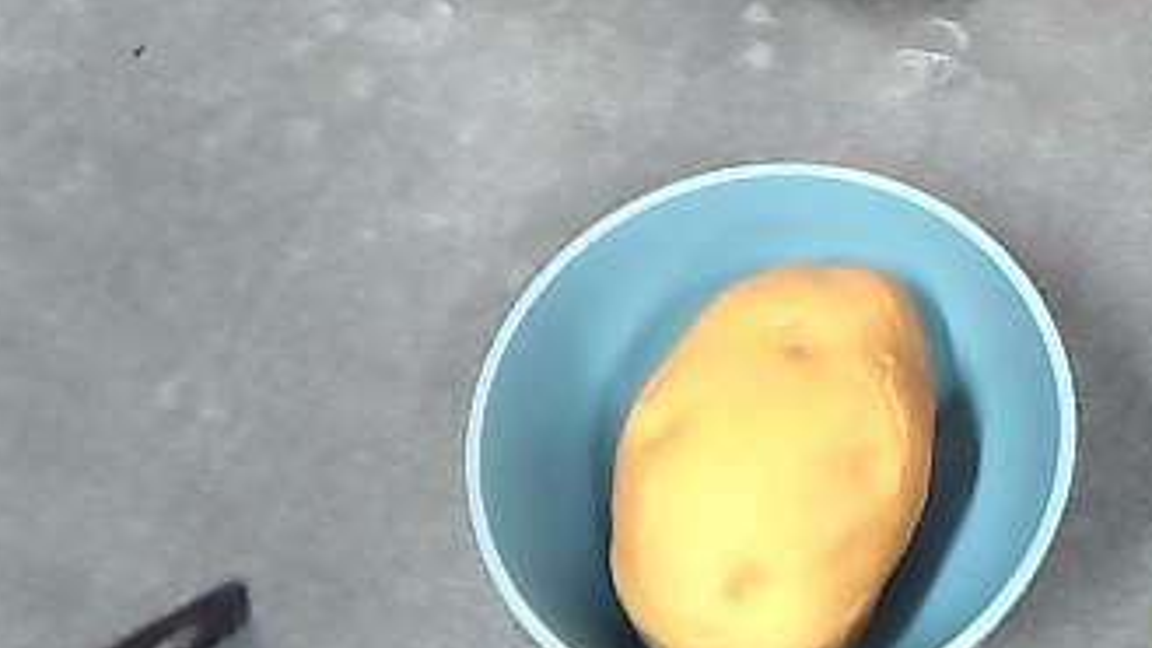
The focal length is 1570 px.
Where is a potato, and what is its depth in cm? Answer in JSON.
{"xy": [775, 481], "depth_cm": 30.0}
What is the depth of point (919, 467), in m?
0.317
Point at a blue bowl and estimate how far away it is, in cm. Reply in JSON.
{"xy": [540, 404], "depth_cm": 33.6}
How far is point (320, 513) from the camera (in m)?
0.378
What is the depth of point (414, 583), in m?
0.366
